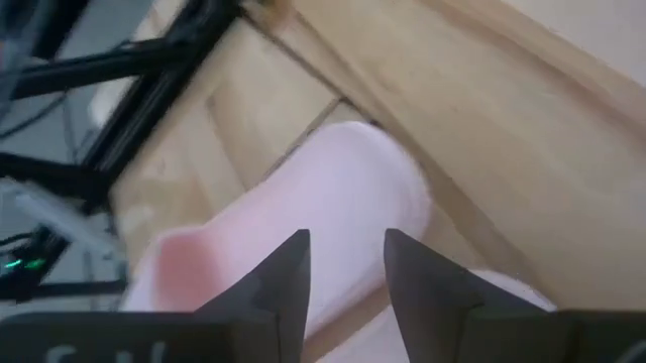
> Give an estimate of the distance between point column 277, row 99 and point column 76, row 74.
[A] 20.3 centimeters
[B] 10.9 centimeters
[C] 69.8 centimeters
[D] 37.6 centimeters
A
> Estimate the distance between the camera and point column 409, row 93.
[A] 35.1 centimeters
[B] 22.3 centimeters
B
> Determine the additional camera distance of point column 277, row 99 over point column 205, row 252.
[A] 6.6 centimeters
[B] 9.8 centimeters
B
> Need depth of point column 270, row 145 from the camera.
[A] 57.4 centimeters
[B] 40.5 centimeters
[C] 81.4 centimeters
[D] 28.6 centimeters
D
> Please tell me the depth of point column 408, row 105 as seen from the camera.
[A] 88.6 centimeters
[B] 35.2 centimeters
[C] 22.1 centimeters
[D] 55.8 centimeters
C
